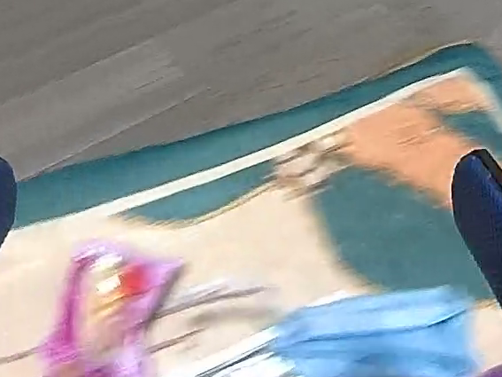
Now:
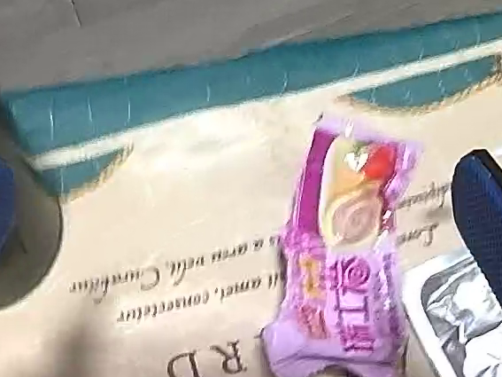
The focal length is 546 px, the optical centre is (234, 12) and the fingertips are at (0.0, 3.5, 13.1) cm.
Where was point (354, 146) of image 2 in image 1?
[108, 269]
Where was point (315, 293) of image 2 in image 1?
out of view
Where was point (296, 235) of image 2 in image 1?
[52, 347]
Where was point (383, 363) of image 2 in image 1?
out of view
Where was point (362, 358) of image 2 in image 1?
out of view
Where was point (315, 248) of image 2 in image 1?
[69, 358]
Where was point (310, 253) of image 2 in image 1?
[64, 362]
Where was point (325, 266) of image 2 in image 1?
[78, 373]
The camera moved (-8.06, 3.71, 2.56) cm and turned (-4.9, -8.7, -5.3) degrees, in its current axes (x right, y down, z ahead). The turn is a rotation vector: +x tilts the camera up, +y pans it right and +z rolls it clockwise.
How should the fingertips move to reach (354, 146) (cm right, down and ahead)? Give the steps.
In image 1: (108, 269)
Lens distortion: too large to triangulate
Depth ≈ 21.6 cm
Right of the camera ≈ 4.9 cm
Down from the camera ≈ 5.5 cm
From the fingertips = (right, down, depth) - fingertips = (4.9, 5.5, 21.6) - (0.0, 3.5, 13.1) = (4.9, 2.0, 8.5) cm
Between the fingers? no
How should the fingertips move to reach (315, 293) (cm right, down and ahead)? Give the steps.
In image 1: out of view, so can't triangulate
Depth ≈ 16.8 cm
Right of the camera ≈ 2.8 cm
Down from the camera ≈ 9.6 cm
From the fingertips = (right, down, depth) - fingertips = (2.8, 9.6, 16.8) - (0.0, 3.5, 13.1) = (2.8, 6.1, 3.7) cm
Between the fingers? no
